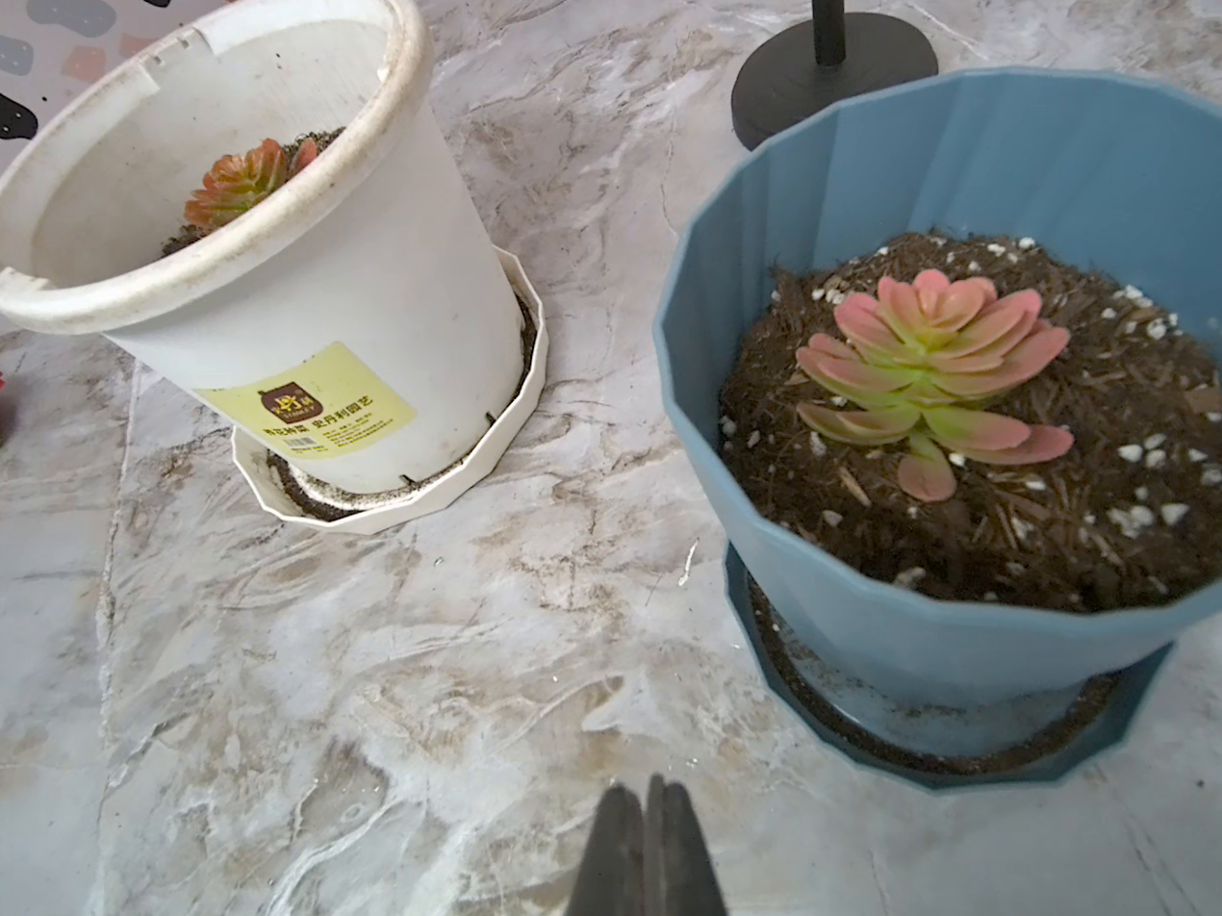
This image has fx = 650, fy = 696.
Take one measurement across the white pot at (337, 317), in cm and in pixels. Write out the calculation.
True size ≈ 17.0 cm
Edge pixels: (161, 41), (303, 469)
Size in pixels = √((303 - 161)² + (469 - 41)²) = 451 px
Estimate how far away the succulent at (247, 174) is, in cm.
23.6
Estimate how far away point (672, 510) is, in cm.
26.4
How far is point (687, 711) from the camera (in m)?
0.225
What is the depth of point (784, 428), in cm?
17.1
